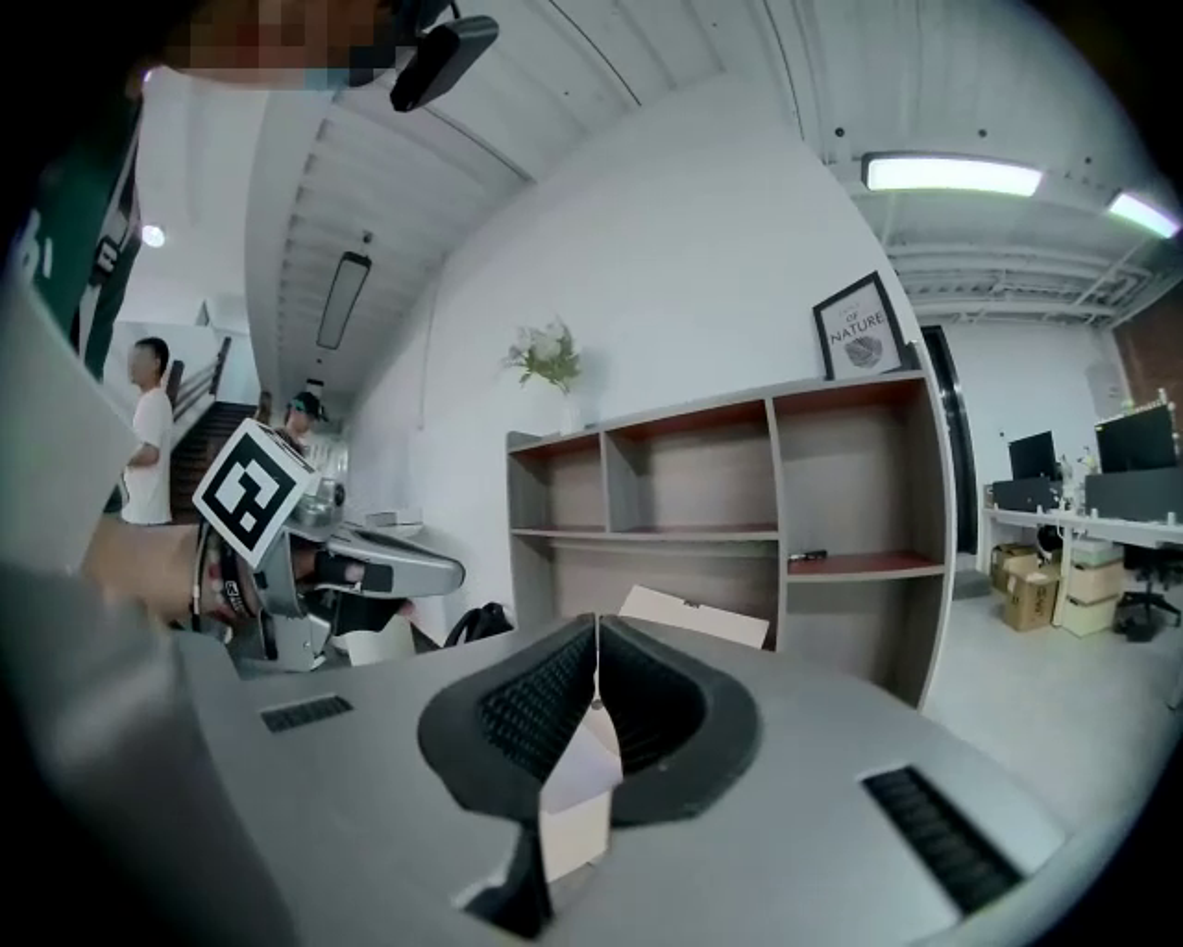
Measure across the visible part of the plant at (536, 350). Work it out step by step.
Physical span ~ 16.5 cm
Endpoints: (512, 345), (577, 360)
Apparent span = sqrt((577 - 512)**2 + (360 - 345)**2) = 67 px
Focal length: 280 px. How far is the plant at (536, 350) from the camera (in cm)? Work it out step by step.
Depth = focal length * physical span / apparent span = 280 * 16.5 / 67 = 69.0 cm
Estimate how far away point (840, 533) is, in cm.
41.5
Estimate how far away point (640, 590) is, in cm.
62.5
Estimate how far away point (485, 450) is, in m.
1.022
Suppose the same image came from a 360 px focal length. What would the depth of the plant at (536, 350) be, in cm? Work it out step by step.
Depth = focal length * physical span / apparent span = 360 * 16.5 / 67 = 88.7 cm
